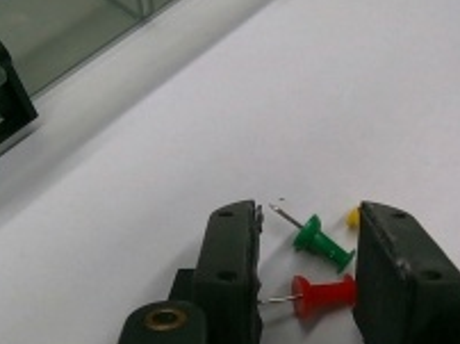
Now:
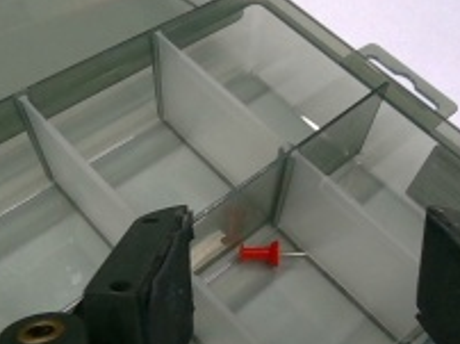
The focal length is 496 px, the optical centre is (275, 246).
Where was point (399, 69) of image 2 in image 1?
out of view
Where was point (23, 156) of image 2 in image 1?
out of view
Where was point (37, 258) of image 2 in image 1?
out of view
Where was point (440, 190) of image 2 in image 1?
out of view
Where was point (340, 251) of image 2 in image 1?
out of view
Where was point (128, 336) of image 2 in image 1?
on the gripper
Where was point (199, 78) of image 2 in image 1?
out of view
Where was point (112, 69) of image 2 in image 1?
out of view
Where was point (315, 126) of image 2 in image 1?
out of view
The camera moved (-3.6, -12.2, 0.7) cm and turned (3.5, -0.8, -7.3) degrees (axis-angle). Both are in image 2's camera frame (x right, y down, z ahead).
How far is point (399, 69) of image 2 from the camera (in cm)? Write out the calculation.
In image 1: out of view, so can't triangulate
Depth by eye ≈ 18.1 cm
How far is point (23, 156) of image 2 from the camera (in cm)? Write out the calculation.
In image 1: out of view, so can't triangulate
Depth by eye ≈ 17.8 cm
